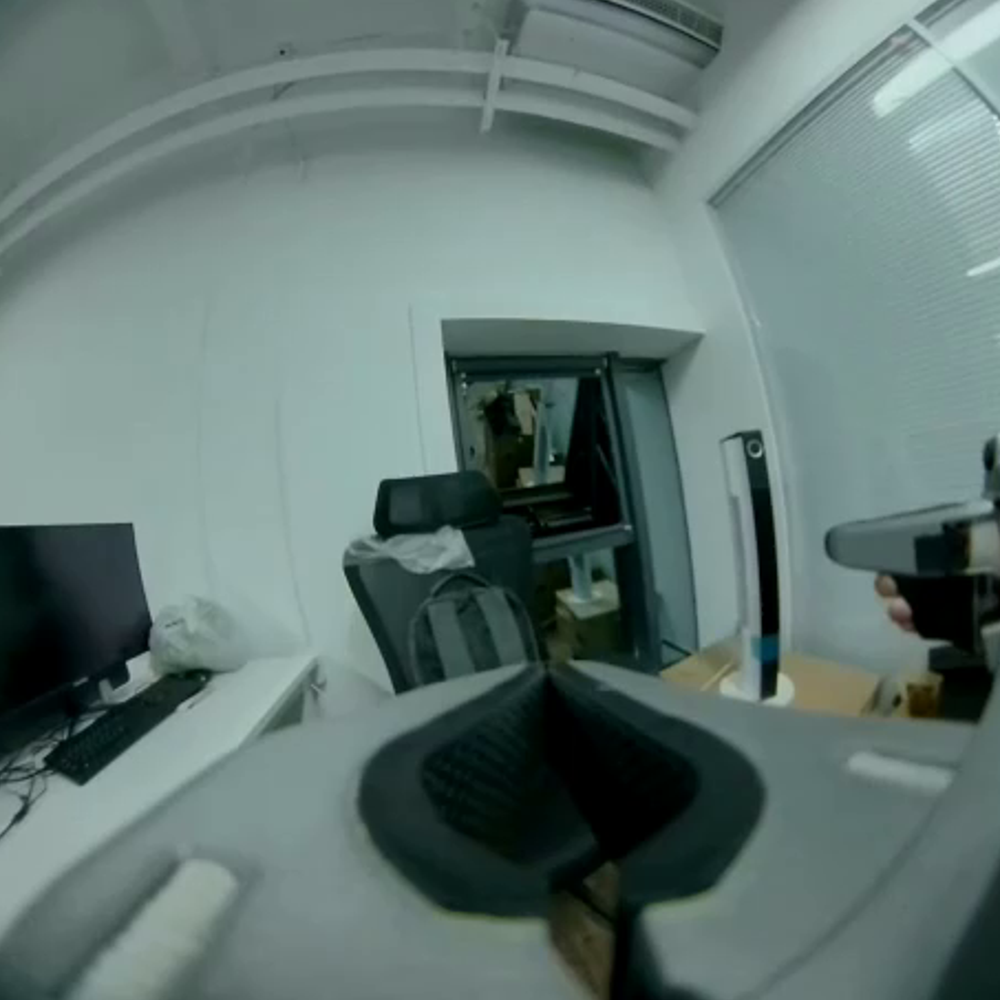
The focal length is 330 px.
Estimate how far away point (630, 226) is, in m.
1.265
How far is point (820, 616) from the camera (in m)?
1.009
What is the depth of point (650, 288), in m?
1.255
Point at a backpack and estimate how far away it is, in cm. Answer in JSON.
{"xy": [469, 625], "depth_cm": 70.7}
